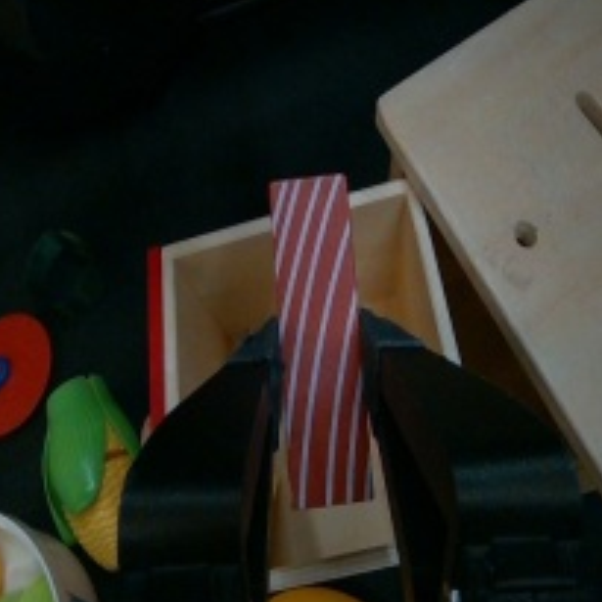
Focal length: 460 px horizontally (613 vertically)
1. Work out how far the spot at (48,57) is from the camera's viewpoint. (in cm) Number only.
32.3
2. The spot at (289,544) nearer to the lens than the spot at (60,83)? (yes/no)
Yes
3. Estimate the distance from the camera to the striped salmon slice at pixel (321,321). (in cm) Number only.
13.2
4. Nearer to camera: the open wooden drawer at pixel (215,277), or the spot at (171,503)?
spot at (171,503)
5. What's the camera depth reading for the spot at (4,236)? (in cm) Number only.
33.1
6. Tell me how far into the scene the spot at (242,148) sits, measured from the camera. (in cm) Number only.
34.1
